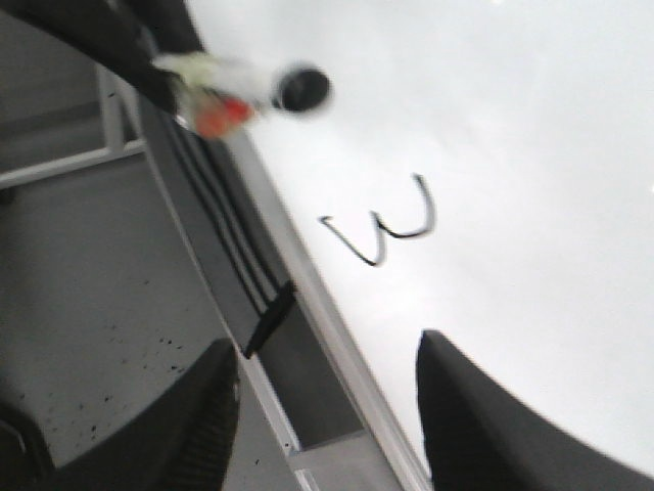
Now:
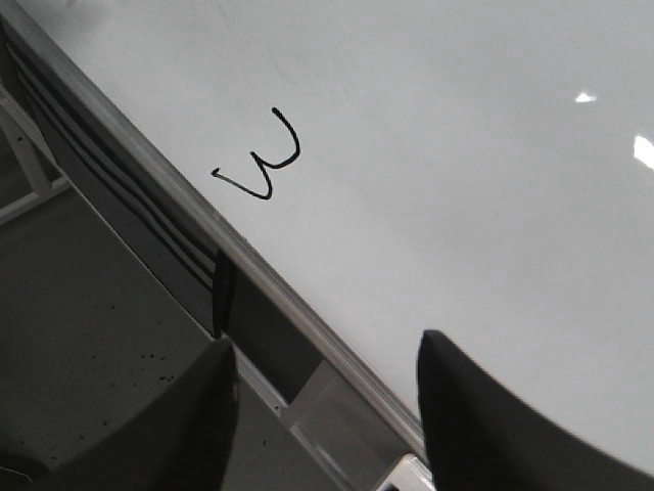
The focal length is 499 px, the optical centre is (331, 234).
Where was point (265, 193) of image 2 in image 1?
[372, 259]
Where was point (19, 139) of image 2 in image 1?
[111, 95]
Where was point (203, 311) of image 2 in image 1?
[244, 329]
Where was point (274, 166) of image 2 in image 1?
[393, 234]
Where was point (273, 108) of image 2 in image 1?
[415, 175]
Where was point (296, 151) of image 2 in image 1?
[426, 227]
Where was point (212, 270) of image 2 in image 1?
[270, 298]
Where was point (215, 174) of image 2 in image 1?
[323, 221]
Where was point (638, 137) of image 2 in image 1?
out of view
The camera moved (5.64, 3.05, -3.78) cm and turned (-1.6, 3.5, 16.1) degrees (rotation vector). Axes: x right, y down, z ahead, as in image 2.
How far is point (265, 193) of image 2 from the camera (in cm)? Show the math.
In image 1: (372, 259)
Lens distortion: small
Corrected for the turn = (372, 259) rotated by (1.6, -3.5, -16.1) degrees = (345, 237)
Shift in x = 345 - 265 = 80 px
Pixels from centre = 345 - 331 = 14 px
Depth = (focal length * move right - pixels from centre * move ahead) / shift = (499 * 5.64 - 14 * (-3.78)) / 80 = (2814.36 - (-52.92)) / 80 = 2867.28 / 80 = 35.8 cm
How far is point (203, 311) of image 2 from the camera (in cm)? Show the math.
In image 1: (244, 329)
Lens distortion: small
Corrected for the turn = (244, 329) rotated by (1.6, -3.5, -16.1) degrees = (241, 340)
Shift in x = 241 - 203 = 38 px
Pixels from centre = 241 - 331 = -90 px
Depth = (focal length * move right - pixels from centre * move ahead) / shift = (499 * 5.64 - (-90) * (-3.78)) / 38 = (2814.36 - 340.2) / 38 = 2474.16 / 38 = 65.1 cm
